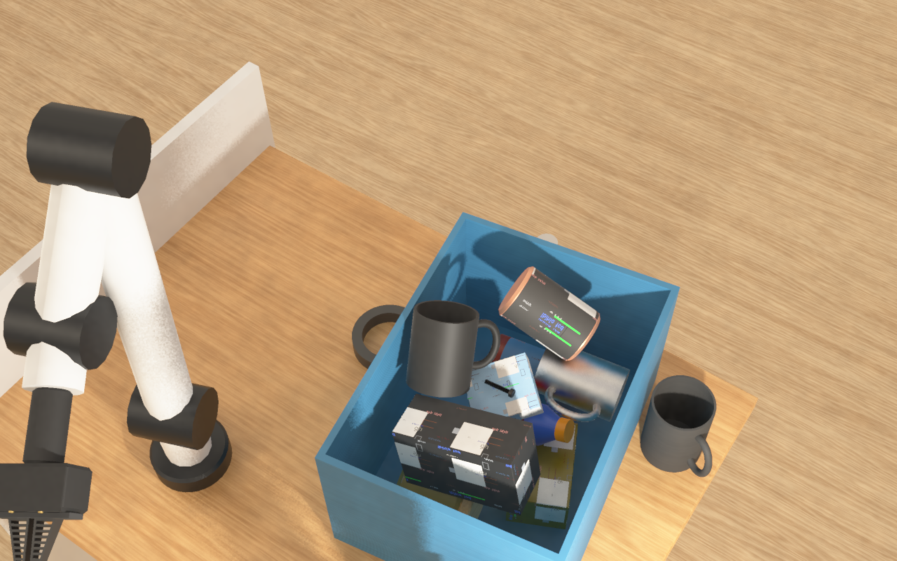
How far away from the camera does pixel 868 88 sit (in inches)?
124.80

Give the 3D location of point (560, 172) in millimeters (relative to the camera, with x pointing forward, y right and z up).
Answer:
(2983, 312, 301)

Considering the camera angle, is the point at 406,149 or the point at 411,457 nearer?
the point at 411,457

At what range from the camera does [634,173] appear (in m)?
2.977

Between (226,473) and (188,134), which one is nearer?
(226,473)

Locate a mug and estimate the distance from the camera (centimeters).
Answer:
(581, 385), 135.8 centimeters

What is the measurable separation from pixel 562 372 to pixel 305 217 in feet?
1.811

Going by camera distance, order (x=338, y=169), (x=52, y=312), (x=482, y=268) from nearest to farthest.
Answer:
(x=52, y=312) < (x=482, y=268) < (x=338, y=169)

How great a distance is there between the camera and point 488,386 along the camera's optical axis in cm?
133.7

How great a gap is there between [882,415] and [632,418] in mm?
1411

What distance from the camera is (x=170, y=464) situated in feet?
4.611

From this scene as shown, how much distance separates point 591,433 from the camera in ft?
4.792

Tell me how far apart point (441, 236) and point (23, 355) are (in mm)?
715

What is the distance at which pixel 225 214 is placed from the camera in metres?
1.712

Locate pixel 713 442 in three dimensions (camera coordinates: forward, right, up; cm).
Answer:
(145.3, 36.0, -22.0)

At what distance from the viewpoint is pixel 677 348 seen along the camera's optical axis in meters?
2.626

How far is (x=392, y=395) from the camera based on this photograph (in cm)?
137.2

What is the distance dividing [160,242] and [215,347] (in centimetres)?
22.0
